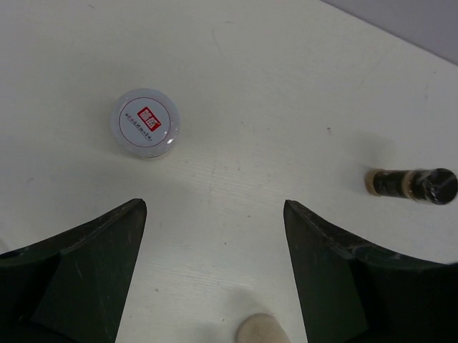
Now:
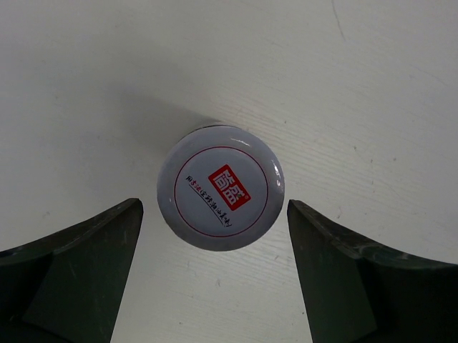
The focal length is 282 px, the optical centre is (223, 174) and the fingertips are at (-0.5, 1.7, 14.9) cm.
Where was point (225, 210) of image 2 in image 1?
[148, 131]
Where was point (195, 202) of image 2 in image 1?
[131, 128]
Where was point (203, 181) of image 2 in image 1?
[134, 116]
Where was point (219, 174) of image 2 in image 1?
[143, 112]
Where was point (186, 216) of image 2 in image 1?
[127, 137]
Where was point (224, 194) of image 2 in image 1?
[146, 122]
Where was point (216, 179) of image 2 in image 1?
[141, 114]
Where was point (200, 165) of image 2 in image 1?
[132, 107]
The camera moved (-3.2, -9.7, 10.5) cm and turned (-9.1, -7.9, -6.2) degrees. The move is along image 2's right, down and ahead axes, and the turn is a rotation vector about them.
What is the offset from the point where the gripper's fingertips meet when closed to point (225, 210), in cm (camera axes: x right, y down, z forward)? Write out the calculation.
Same point in image 1: (148, 131)
Lens distortion: small
With the camera's turn undone = (148, 131) rotated by (9.1, 7.9, 6.2) degrees = (194, 79)
Parallax in y = 79 − 210 = -131 px
Pixels from centre = 79 − 174 = -95 px
Depth = (focal length × move down − pixels from centre × move ahead) / parallax = (282 × (-9.7) − (-95) × 10.5) / (-131) = (-2735.4 − (-997.5)) / (-131) = -1737.9 / (-131) = 13.3 cm
Right of the camera = (x − centre x) × depth / focal length = (225 − 223) × 13.3 / 282 = 0.1 cm
Down from the camera = (y − centre y) × depth / focal length = (210 − 174) × 13.3 / 282 = 1.7 cm
Offset = (right, down, depth) − fingertips = (0.1, 1.7, 13.3) − (-0.5, 1.7, 14.9) = (0.6, 0.0, -1.6) cm
Between the fingers? maybe
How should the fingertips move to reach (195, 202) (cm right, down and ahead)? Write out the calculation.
Same point in image 1: (131, 128)
Lens distortion: small
With the camera's turn undone = (131, 128) rotated by (9.1, 7.9, 6.2) degrees = (177, 75)
Parallax in y = 75 − 202 = -127 px
Pixels from centre = 75 − 174 = -99 px
Depth = (focal length × move down − pixels from centre × move ahead) / parallax = (282 × (-9.7) − (-99) × 10.5) / (-127) = (-2735.4 − (-1039.5)) / (-127) = -1695.9 / (-127) = 13.4 cm
Right of the camera = (x − centre x) × depth / focal length = (195 − 223) × 13.4 / 282 = -1.3 cm
Down from the camera = (y − centre y) × depth / focal length = (202 − 174) × 13.4 / 282 = 1.3 cm
Offset = (right, down, depth) − fingertips = (-1.3, 1.3, 13.4) − (-0.5, 1.7, 14.9) = (-0.8, -0.4, -1.5) cm
Between the fingers? maybe
